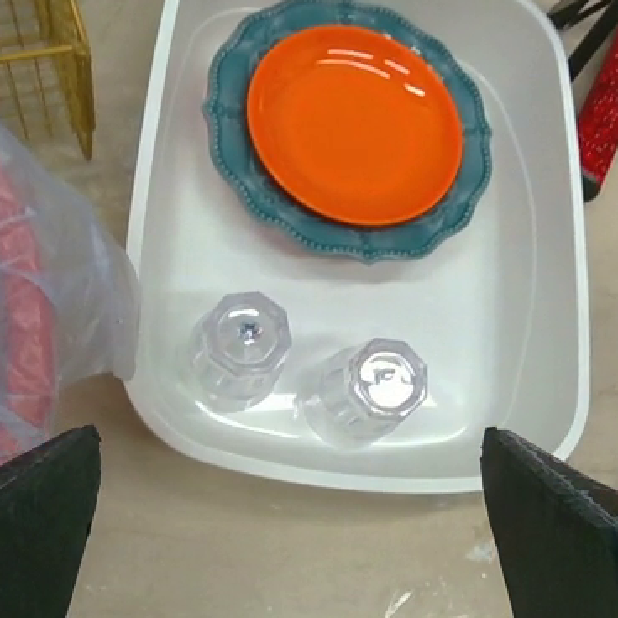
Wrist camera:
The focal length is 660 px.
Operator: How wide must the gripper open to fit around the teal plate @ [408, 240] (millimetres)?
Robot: 199 millimetres
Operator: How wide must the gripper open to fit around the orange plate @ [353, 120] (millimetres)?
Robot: 150 millimetres
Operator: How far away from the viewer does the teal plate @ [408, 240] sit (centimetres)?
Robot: 43 centimetres
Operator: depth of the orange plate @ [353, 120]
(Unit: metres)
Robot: 0.45 metres
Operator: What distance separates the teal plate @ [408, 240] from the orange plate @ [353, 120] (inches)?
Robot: 4 inches
